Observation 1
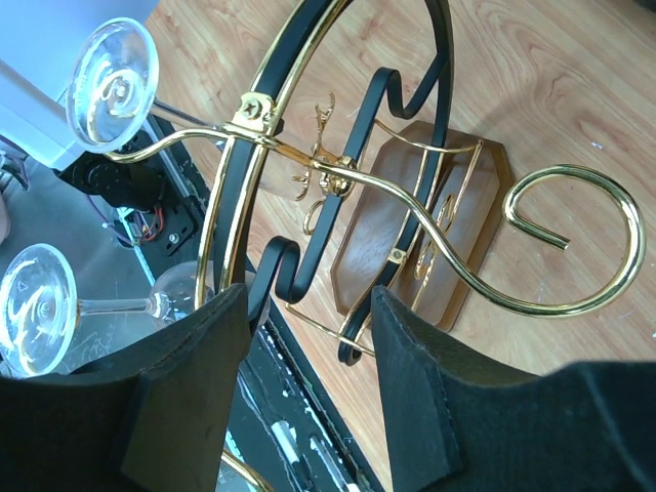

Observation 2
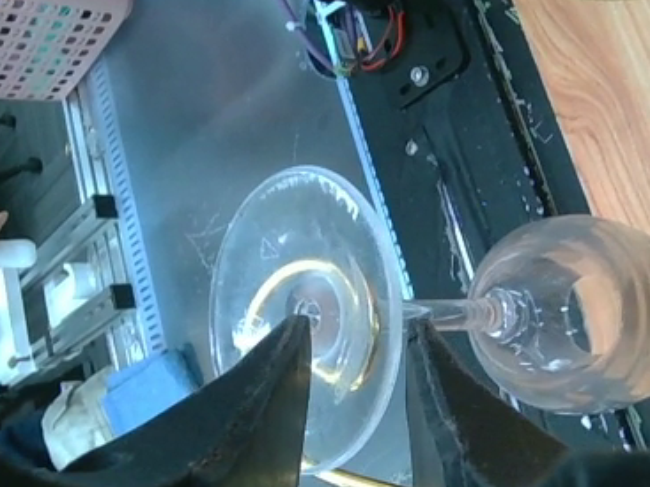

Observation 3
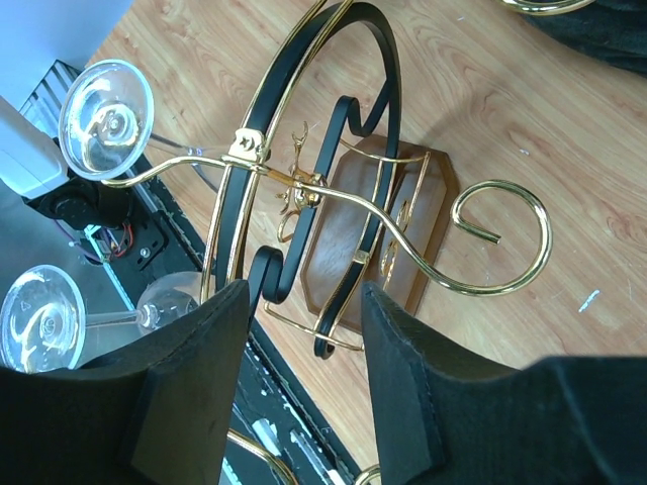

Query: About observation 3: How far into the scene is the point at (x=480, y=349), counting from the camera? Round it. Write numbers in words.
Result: Forty centimetres.
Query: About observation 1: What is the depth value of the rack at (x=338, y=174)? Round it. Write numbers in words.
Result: Sixteen centimetres.
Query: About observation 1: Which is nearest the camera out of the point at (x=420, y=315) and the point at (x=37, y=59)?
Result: The point at (x=420, y=315).
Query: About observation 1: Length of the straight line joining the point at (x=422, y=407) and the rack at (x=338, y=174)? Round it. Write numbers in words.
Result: Ten centimetres.
